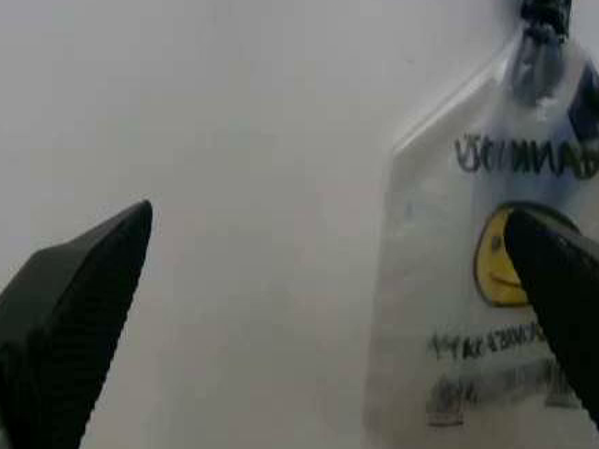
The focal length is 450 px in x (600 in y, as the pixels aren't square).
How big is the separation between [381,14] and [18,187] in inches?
13.53

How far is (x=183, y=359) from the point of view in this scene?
16.91 inches

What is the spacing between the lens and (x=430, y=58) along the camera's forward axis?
1.417 feet

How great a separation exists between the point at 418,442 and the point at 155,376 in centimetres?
28.1

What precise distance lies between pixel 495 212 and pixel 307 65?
22.2 cm

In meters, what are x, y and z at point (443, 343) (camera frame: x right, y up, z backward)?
(0.149, -0.093, -0.467)

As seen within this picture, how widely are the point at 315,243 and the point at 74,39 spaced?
0.828 ft

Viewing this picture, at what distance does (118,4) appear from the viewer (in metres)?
0.373

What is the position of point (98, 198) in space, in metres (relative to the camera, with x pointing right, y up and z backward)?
(-0.179, 0.017, -0.393)

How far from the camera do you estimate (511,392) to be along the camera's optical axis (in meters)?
0.500

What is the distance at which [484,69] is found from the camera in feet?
1.434

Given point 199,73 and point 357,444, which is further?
point 357,444

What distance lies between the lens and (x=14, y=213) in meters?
0.382

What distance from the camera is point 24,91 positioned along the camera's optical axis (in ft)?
1.210

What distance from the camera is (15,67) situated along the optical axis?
36.5cm

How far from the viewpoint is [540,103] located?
0.455 meters

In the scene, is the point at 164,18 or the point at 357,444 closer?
the point at 164,18

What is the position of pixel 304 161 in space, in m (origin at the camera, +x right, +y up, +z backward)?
(0.005, 0.045, -0.423)

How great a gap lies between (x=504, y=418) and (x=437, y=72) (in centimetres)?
29.8

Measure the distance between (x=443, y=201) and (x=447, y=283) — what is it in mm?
64
